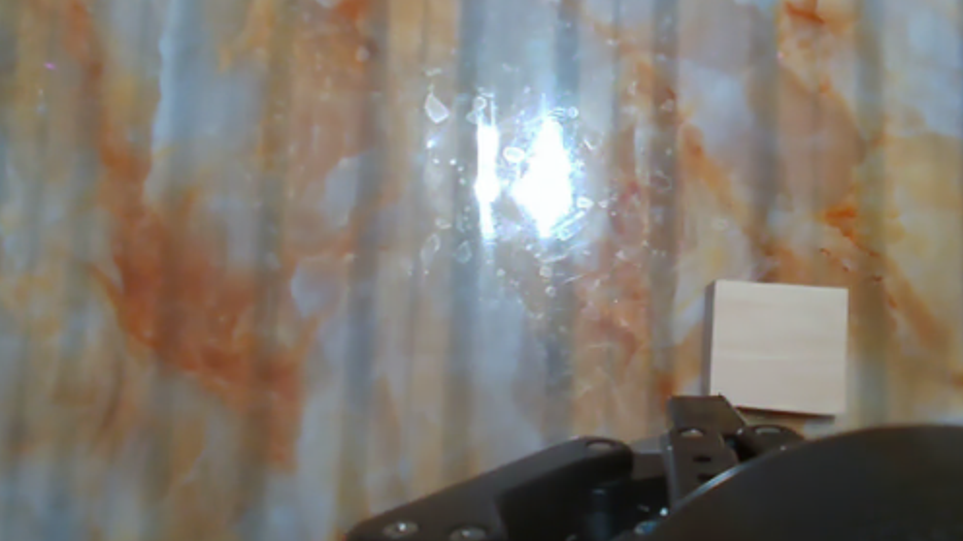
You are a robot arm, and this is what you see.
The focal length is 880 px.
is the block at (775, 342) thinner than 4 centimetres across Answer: No
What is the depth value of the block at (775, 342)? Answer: Roughly 13.4 inches.
